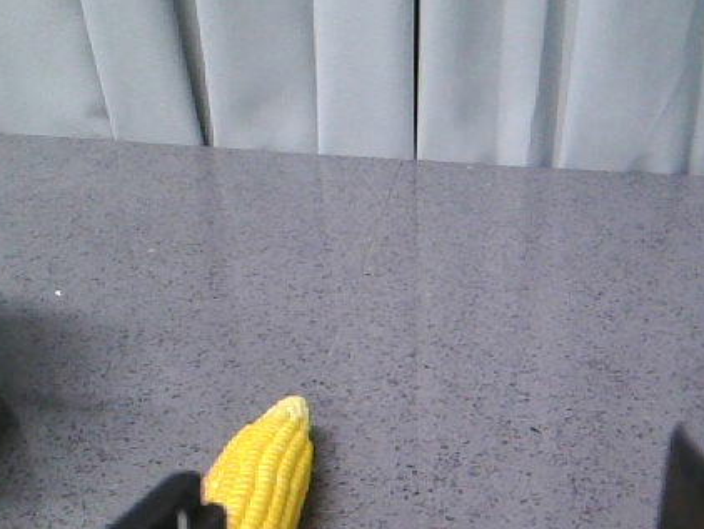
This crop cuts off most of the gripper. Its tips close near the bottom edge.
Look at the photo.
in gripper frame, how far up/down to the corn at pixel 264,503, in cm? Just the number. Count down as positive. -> 12.4
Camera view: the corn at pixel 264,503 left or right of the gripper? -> left
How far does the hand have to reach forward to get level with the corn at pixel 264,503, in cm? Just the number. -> 18.7
